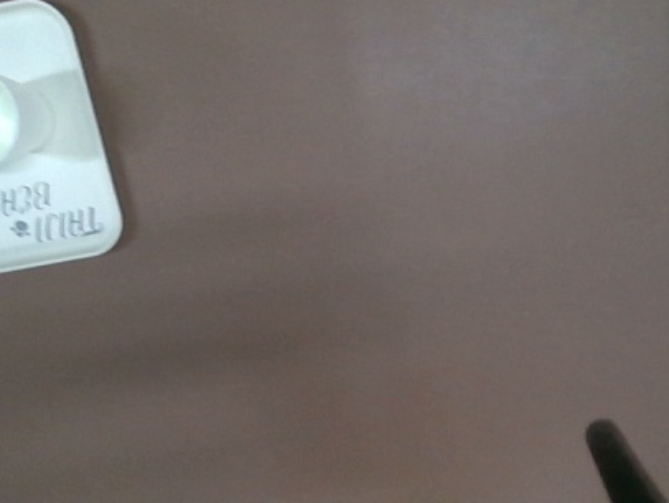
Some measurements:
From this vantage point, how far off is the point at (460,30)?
55.6 cm
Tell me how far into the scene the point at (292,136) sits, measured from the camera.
57.9 cm
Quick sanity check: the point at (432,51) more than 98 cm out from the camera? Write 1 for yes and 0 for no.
0
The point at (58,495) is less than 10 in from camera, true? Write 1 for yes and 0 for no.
0
